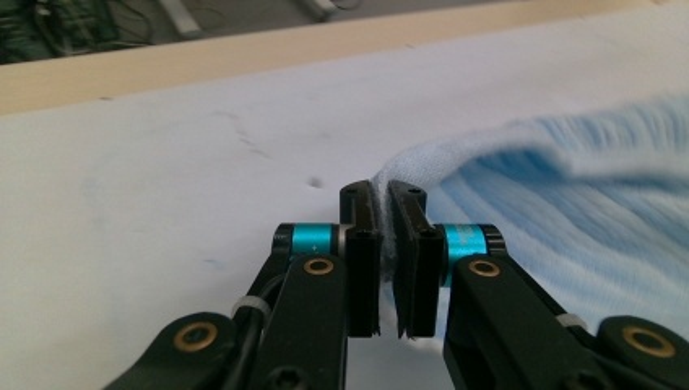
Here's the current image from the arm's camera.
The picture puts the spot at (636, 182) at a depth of 0.196 m.
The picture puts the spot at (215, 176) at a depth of 0.167 m.
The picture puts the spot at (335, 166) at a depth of 0.180 m.
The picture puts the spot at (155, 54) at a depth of 0.227 m.
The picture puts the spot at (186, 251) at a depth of 0.142 m.
